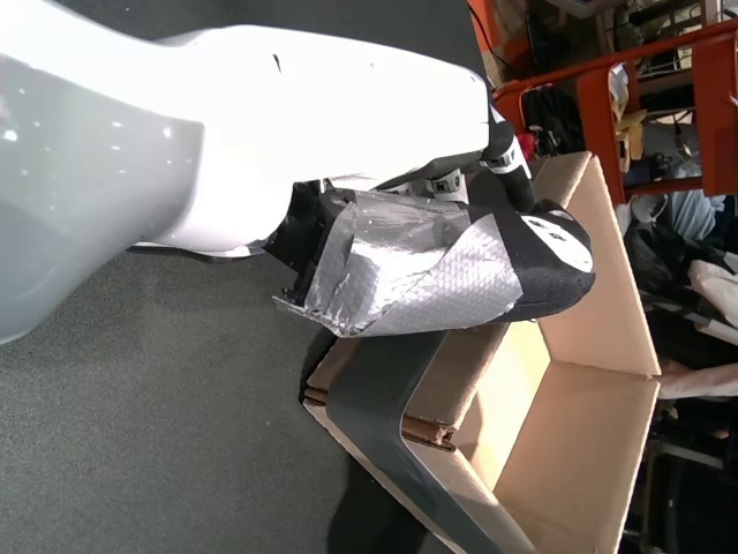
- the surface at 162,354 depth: 20 cm.
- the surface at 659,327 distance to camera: 175 cm.
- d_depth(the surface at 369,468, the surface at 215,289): 6 cm.
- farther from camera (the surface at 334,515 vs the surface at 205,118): The surface at 334,515.
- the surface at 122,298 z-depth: 19 cm.
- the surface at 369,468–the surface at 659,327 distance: 185 cm.
